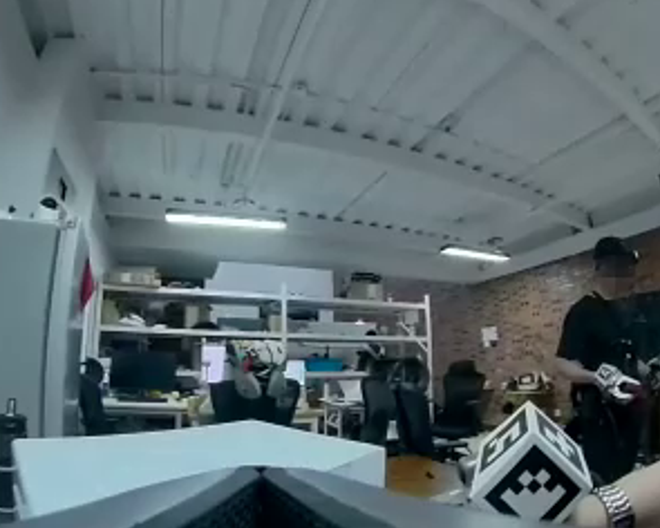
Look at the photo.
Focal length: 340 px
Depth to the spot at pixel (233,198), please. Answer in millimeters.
3645
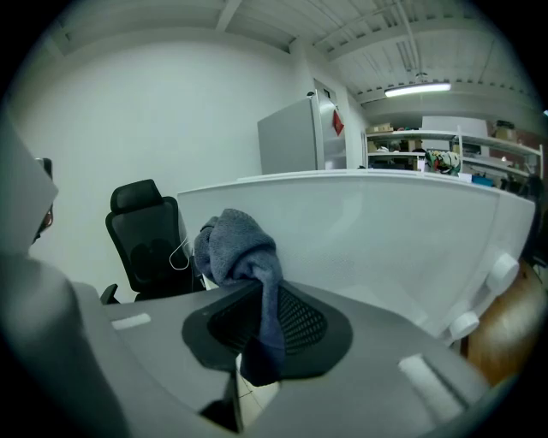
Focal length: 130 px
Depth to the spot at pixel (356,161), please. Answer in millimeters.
2181
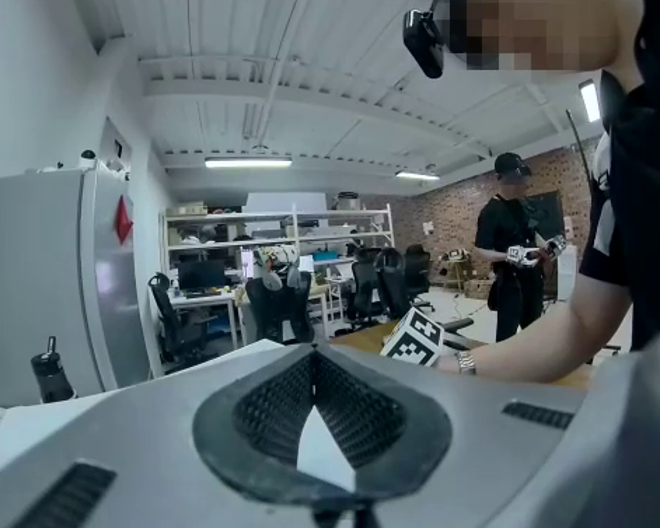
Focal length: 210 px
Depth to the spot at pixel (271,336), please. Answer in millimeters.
1643
